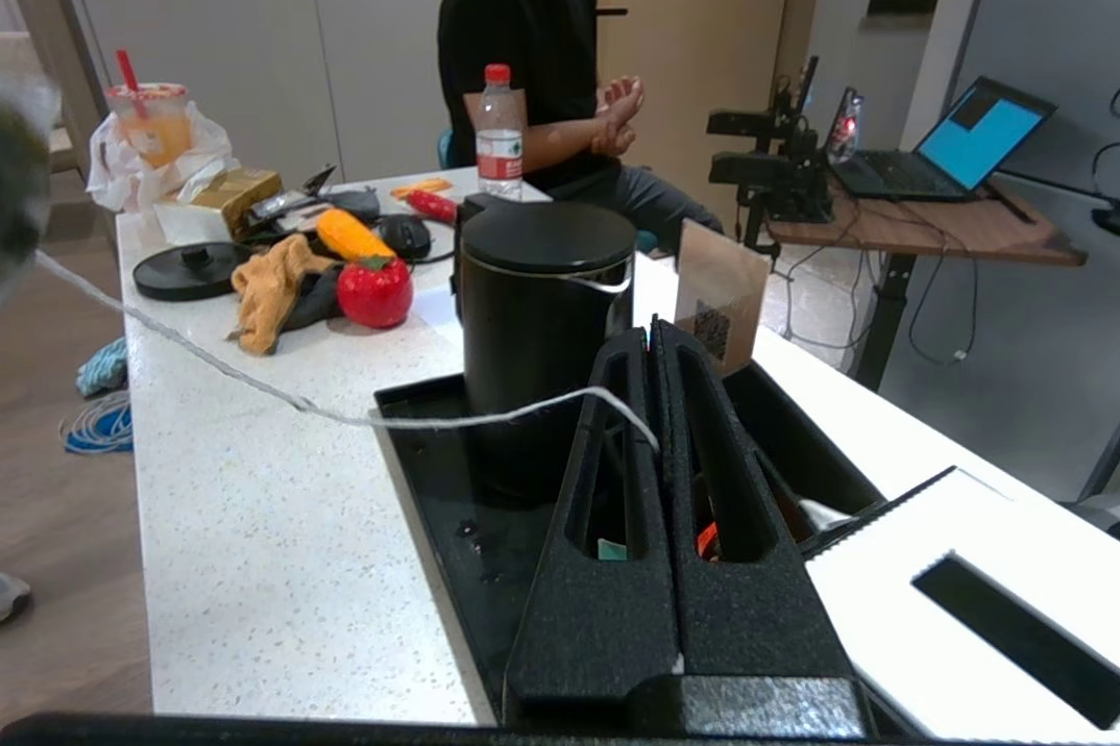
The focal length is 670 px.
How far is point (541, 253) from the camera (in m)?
0.418
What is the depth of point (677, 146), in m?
2.735
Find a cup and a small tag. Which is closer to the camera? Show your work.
Cup: pixel (149, 106), depth ≈ 83.1 cm
Small tag: pixel (724, 270), depth ≈ 52.7 cm
Compare the depths: 52.7 < 83.1
Closer: small tag
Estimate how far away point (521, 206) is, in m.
0.486
